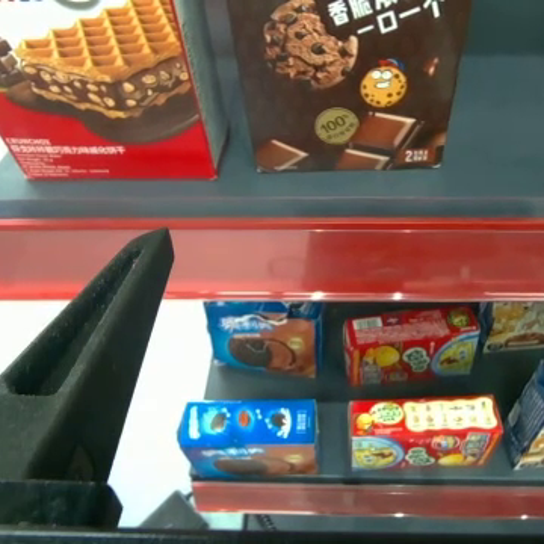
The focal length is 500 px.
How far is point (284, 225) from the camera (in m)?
0.22
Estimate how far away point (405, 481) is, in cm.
52.1
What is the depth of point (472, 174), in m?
0.23
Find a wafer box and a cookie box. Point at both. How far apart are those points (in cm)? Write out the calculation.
Wafer box: at (92, 83), depth ≈ 20.1 cm
Cookie box: at (349, 76), depth ≈ 20.1 cm
Offset across the image ≈ 10.5 cm
Depth offset = 20.1 - 20.1 = 0.0 cm
Total distance = sqrt(offset across the image^2 + depth offset^2) = sqrt(10.5^2 + 0.0^2) = 10.5 cm
